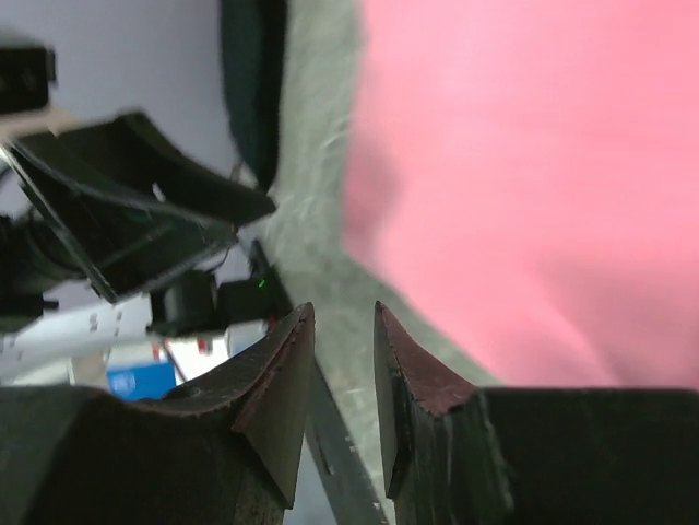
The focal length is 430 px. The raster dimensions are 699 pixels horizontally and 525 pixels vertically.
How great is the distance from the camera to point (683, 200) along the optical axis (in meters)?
0.12

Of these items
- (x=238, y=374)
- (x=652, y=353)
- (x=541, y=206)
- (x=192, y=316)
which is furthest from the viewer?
(x=192, y=316)

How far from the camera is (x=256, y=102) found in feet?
1.52

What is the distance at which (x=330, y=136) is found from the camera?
0.35 metres

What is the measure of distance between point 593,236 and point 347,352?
25.9cm

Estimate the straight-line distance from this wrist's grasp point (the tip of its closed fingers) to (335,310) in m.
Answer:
0.24

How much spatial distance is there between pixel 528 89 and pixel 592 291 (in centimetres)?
8.1

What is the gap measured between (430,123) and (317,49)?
0.586ft

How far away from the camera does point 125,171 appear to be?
278 millimetres

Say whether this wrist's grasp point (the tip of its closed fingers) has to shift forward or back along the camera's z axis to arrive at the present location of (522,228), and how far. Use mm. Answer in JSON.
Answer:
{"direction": "forward", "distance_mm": 30}

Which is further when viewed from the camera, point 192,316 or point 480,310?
point 192,316

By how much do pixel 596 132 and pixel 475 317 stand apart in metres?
0.10

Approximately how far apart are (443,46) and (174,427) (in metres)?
0.21

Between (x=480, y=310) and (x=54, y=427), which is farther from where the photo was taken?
(x=480, y=310)

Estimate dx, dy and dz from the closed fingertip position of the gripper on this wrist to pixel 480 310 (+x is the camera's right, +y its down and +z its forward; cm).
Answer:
(6.5, 0.6, 6.0)

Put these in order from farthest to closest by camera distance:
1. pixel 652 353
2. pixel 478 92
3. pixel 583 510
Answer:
pixel 478 92, pixel 652 353, pixel 583 510

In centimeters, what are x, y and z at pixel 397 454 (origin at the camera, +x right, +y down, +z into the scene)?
(0.5, 2.7, 6.0)

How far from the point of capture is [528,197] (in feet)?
0.57

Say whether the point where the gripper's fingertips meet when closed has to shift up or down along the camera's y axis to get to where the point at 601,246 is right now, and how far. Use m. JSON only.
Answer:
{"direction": "up", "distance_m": 0.023}

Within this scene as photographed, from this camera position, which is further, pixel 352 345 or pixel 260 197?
pixel 352 345

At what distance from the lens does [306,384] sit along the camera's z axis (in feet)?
0.42

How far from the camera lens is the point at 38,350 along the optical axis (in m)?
0.48

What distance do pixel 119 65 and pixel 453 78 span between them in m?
0.59

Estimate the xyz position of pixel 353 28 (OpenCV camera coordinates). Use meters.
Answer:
(-0.003, -0.159, 0.292)

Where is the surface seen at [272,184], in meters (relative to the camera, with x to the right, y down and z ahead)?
(-0.106, -0.095, 0.534)

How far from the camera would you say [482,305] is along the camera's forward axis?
20.8cm

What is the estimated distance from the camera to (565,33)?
15.0 centimetres
